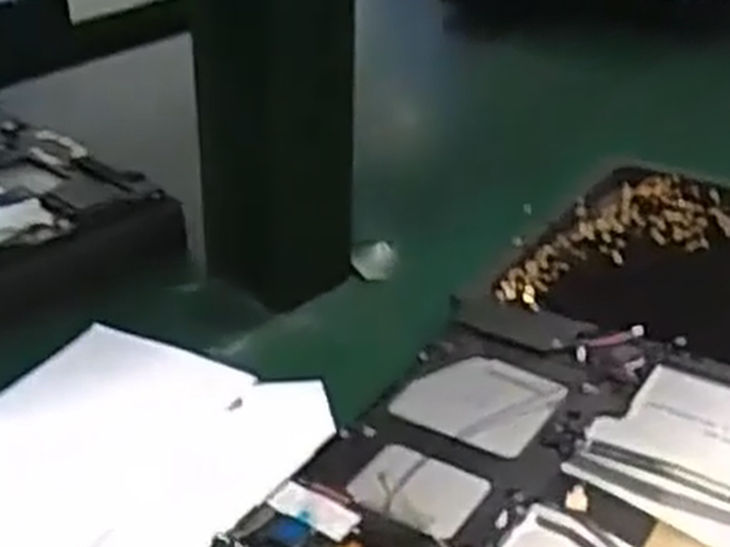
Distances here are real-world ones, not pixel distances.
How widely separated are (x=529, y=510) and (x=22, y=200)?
0.271 metres

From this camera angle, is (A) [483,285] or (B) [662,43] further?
(B) [662,43]

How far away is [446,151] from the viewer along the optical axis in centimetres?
56.0

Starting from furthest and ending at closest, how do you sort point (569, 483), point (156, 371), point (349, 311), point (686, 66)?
point (686, 66)
point (349, 311)
point (156, 371)
point (569, 483)

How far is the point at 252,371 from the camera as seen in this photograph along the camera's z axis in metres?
0.366

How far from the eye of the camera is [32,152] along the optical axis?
49.2 cm

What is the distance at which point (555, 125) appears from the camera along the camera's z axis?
609 mm

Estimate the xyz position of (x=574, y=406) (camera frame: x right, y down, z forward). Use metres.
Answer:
(0.061, 0.039, 0.319)

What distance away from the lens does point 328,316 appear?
39.8 centimetres

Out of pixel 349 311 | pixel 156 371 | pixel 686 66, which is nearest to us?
pixel 156 371

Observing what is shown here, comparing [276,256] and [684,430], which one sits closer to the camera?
[684,430]

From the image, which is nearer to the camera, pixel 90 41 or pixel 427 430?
pixel 427 430

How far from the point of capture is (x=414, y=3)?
0.840 m

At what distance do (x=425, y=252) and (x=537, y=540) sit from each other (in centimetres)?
18.3

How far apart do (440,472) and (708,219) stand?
20.4cm

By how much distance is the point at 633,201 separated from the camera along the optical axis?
456 millimetres

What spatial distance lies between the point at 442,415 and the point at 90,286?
0.162m

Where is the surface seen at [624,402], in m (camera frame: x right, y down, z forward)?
(0.076, 0.038, 0.321)

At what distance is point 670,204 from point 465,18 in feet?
1.296

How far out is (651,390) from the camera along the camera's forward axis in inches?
12.84

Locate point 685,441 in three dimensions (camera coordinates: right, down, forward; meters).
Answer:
(0.089, 0.047, 0.306)

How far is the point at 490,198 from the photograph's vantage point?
0.495 metres
